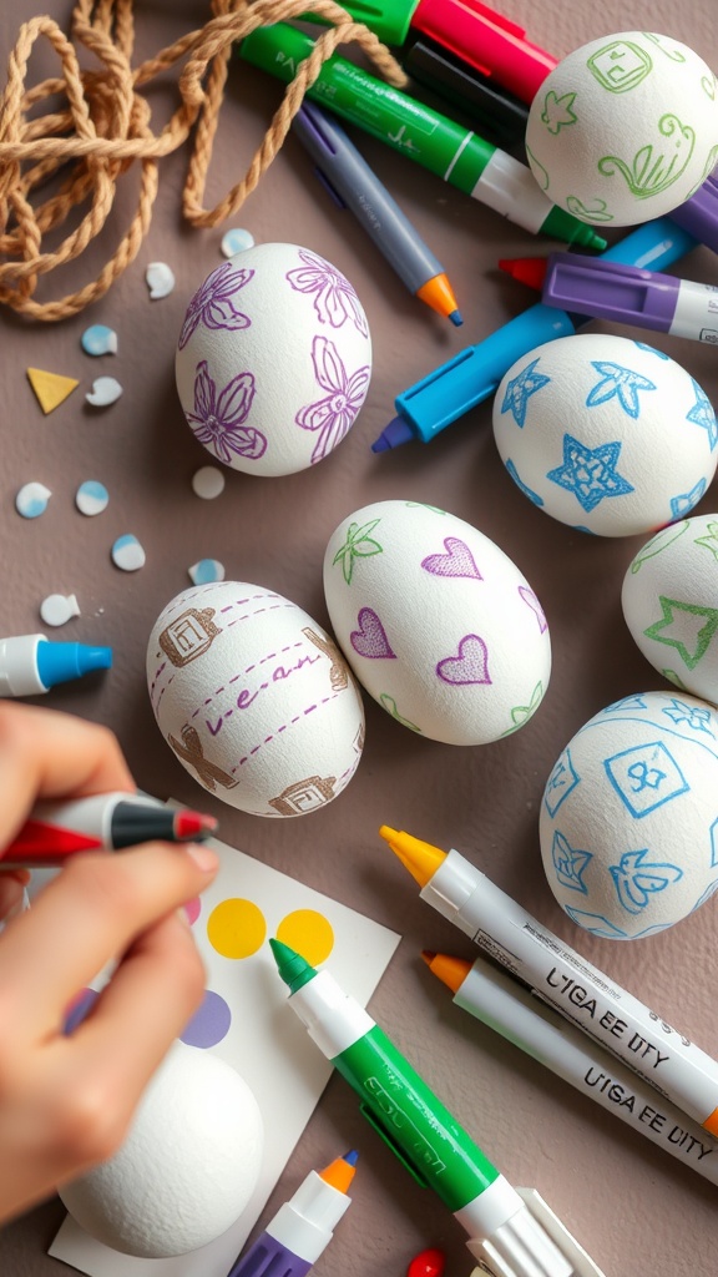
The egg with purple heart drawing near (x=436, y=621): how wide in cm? Something like 4.2 cm.
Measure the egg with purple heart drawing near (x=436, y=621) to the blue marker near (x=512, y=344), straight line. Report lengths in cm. About 8.3 cm, straight-line.
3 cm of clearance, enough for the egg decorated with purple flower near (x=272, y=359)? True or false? False
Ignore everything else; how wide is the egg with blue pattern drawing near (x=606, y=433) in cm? I'd estimate 4.4 cm.
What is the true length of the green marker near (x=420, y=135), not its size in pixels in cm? 10.0 cm, roughly.
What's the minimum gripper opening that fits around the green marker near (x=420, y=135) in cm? About 1.3 cm across.
